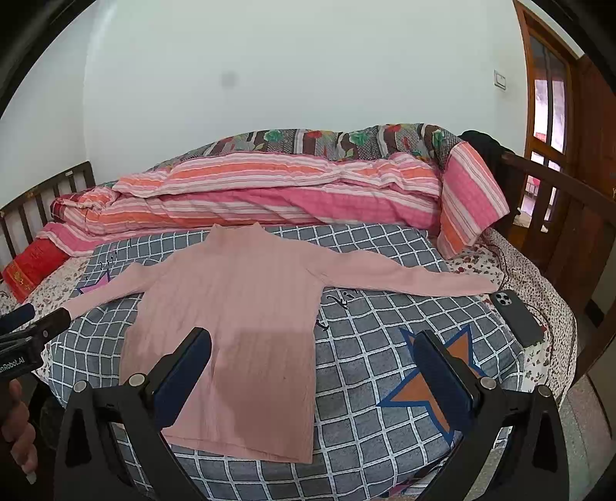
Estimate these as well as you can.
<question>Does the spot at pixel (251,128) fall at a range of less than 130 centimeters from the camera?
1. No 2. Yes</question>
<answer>2</answer>
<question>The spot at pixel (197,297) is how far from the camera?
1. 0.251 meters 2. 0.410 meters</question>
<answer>2</answer>
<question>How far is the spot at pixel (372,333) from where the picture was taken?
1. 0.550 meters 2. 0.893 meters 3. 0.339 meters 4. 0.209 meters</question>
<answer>3</answer>
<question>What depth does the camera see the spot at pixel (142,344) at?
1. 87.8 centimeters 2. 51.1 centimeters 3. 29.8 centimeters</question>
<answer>3</answer>
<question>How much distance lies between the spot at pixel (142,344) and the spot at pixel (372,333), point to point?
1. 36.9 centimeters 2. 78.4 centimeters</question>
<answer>1</answer>
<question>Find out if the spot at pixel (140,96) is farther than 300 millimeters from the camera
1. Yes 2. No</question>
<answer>1</answer>
